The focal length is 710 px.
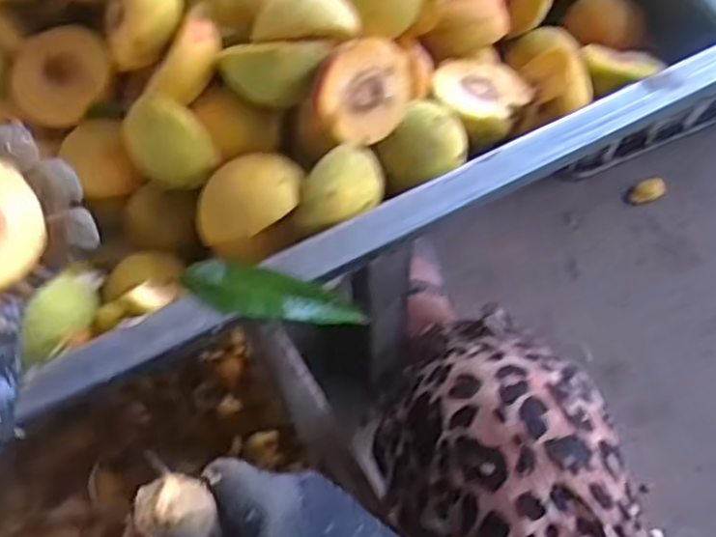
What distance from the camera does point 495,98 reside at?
0.423 m

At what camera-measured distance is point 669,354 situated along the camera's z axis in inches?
31.56

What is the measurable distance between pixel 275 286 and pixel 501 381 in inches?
4.89

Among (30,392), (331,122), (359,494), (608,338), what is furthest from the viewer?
(608,338)

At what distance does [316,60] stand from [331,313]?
0.424ft

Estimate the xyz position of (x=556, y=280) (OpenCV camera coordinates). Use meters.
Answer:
(0.234, 0.014, 0.843)

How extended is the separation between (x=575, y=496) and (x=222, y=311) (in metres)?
0.191

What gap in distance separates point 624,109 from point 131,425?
47.0 cm

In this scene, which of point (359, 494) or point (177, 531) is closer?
point (177, 531)

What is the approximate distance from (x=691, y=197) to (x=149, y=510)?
2.496 feet

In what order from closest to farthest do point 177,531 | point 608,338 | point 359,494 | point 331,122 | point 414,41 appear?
point 177,531 < point 331,122 < point 414,41 < point 359,494 < point 608,338

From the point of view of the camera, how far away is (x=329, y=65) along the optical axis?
363 millimetres

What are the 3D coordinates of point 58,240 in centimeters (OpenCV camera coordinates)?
(-12.3, -1.1, 29.4)

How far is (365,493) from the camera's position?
486mm

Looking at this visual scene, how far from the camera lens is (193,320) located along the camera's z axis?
1.164 ft

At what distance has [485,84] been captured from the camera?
1.418ft

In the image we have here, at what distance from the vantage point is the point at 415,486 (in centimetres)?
37.0

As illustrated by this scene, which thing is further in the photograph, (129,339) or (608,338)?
(608,338)

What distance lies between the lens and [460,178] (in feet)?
1.300

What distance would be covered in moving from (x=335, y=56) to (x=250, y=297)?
129 mm

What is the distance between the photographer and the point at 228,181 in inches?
14.73

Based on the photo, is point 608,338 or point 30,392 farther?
point 608,338

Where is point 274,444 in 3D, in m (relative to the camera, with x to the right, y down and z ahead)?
(-0.072, 0.153, 0.619)
